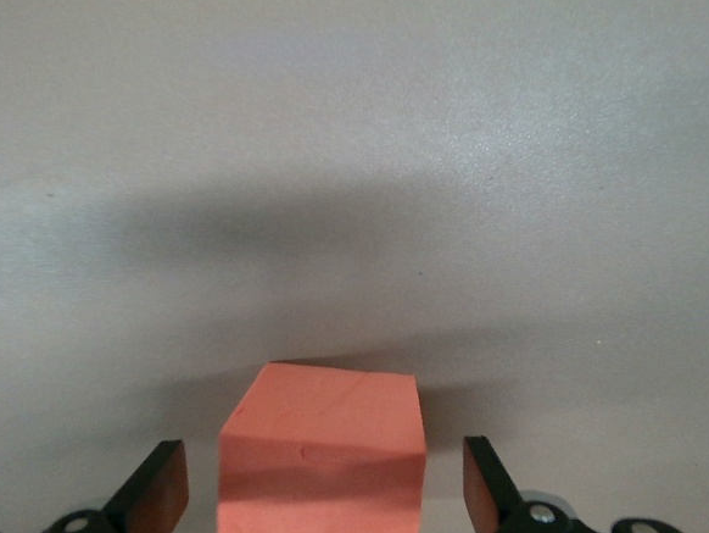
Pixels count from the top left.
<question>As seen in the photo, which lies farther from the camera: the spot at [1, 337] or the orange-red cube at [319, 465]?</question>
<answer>the spot at [1, 337]</answer>
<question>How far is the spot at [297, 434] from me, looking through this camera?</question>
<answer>roughly 14.1 centimeters</answer>
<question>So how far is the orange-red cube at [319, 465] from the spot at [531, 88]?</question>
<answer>roughly 15.0 centimeters</answer>
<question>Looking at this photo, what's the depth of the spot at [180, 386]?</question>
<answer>roughly 20.2 centimeters</answer>
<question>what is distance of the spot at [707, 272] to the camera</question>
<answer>roughly 18.2 centimeters</answer>
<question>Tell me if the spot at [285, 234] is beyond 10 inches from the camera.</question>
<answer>no</answer>
